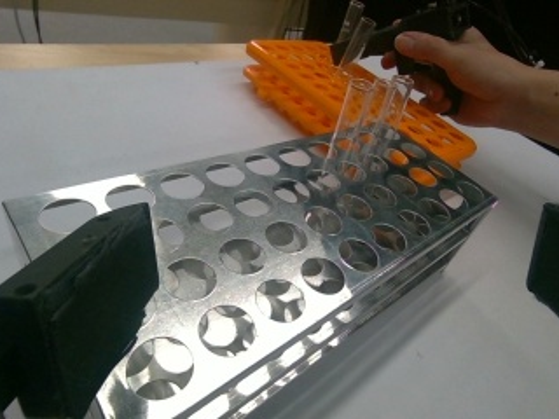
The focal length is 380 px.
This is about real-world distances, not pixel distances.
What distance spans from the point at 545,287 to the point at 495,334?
196mm

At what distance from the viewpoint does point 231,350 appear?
0.121 m

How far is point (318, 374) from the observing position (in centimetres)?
19.9

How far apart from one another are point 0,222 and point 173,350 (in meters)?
0.170

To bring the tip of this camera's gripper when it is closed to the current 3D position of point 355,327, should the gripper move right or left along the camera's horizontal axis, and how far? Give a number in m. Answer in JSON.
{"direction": "right", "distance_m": 0.027}

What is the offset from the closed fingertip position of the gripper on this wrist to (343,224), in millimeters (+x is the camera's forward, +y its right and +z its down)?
(69, 14, 5)

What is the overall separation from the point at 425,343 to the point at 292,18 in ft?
6.073

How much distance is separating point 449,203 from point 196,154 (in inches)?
7.94

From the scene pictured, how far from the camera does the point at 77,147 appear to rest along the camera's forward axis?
0.291 metres

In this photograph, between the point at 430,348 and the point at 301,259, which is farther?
the point at 430,348

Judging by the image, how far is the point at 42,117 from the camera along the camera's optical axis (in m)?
0.308

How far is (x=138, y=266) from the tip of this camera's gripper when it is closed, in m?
0.056

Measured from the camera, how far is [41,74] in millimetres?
355

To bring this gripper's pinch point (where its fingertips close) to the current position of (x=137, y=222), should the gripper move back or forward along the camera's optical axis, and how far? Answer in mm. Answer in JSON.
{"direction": "back", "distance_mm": 32}

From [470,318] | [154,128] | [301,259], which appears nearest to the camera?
[301,259]

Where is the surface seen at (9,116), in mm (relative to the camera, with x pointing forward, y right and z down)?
(300, -205, -71)

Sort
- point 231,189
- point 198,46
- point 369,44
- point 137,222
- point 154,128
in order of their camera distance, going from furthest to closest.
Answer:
1. point 198,46
2. point 369,44
3. point 154,128
4. point 231,189
5. point 137,222

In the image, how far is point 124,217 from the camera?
79 mm

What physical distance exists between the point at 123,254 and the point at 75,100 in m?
0.318

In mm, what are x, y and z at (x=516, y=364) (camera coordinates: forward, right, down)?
(233, 152, 100)

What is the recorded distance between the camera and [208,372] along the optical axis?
115mm

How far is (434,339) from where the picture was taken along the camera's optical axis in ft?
0.766

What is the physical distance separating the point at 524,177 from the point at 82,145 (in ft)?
1.561

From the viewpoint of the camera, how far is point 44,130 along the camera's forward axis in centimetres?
29.7

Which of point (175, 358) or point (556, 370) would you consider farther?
point (556, 370)

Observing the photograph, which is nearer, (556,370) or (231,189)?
(231,189)

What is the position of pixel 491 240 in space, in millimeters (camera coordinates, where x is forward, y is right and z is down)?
(331, 192, 28)
